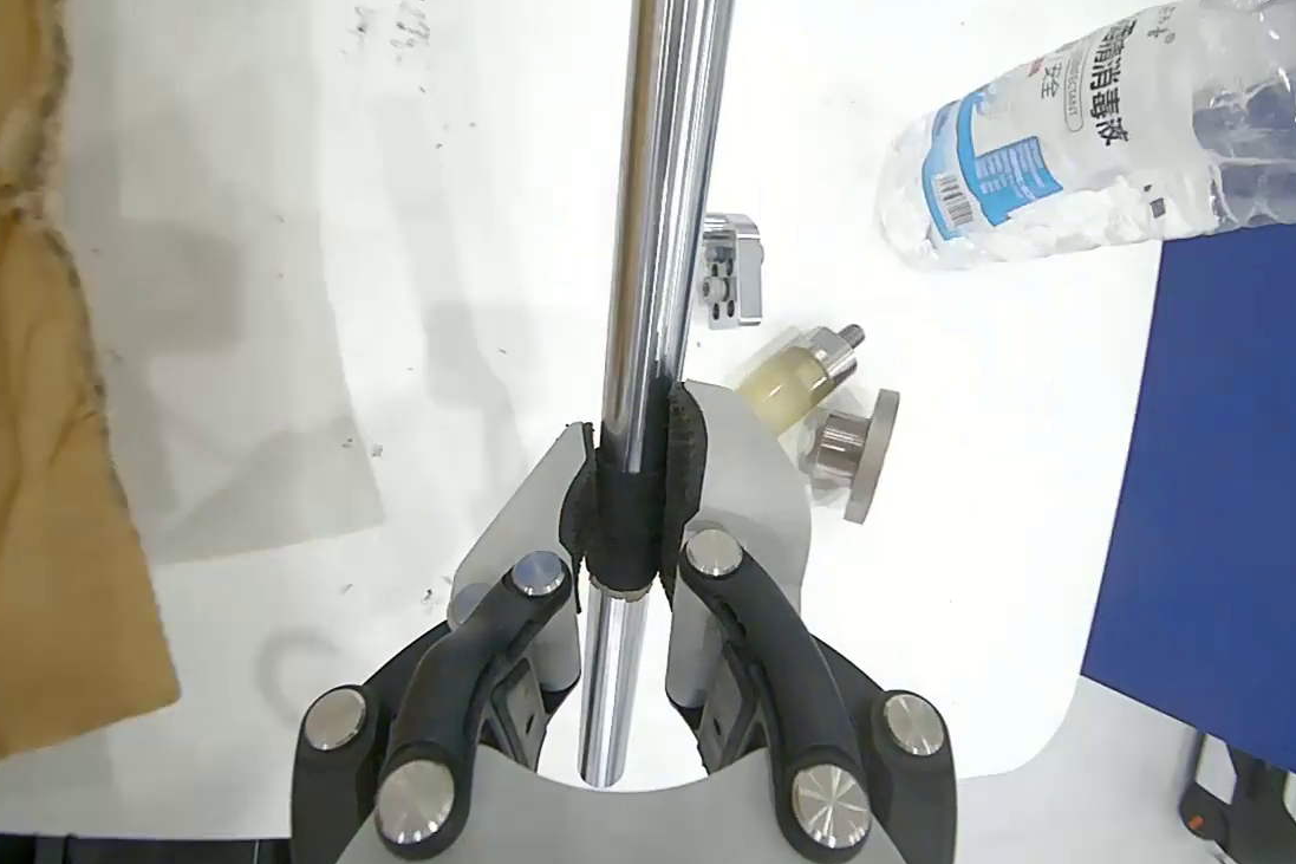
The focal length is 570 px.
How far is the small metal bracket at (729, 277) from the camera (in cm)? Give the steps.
True size ≈ 4.5 cm
Endpoints: (728, 328), (731, 214)
Size in the image = √((731 - 728)² + (328 - 214)²) = 114 px
Distance from the camera = focal length × true size / size in the image = 570 × 4.5 / 114 = 22.5 cm
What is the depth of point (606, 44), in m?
0.208
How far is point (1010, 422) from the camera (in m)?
0.293
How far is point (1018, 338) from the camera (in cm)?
28.9
